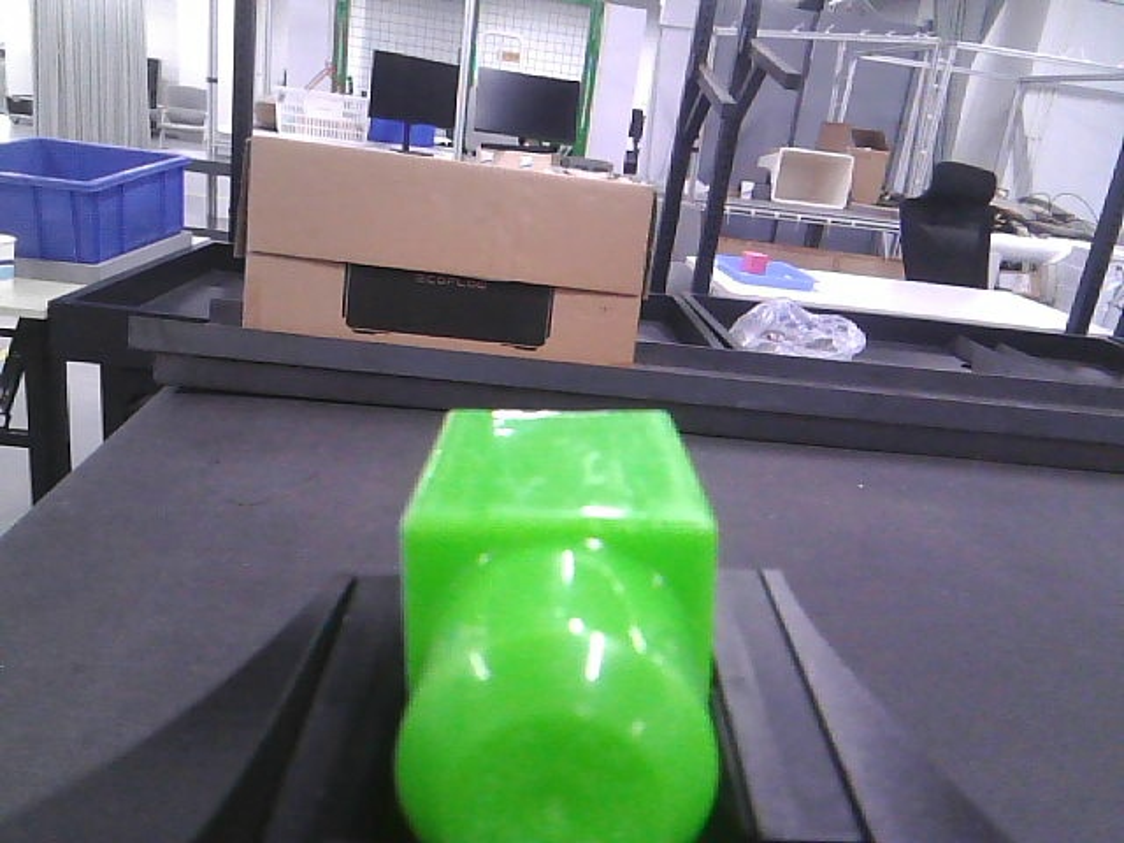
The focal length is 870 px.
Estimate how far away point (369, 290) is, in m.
0.973
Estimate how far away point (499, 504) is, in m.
0.092
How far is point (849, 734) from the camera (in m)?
0.083
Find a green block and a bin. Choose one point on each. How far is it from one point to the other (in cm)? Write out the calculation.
Green block: pixel (559, 510), depth ≈ 9.0 cm
Bin: pixel (86, 197), depth ≈ 140.9 cm
Gap across the image ≈ 79.4 cm
Depth gap = 140.9 - 9.0 = 131.9 cm
Distance = √(gap across the image² + depth gap²) = √(79.4² + 131.9²) = 154.0 cm
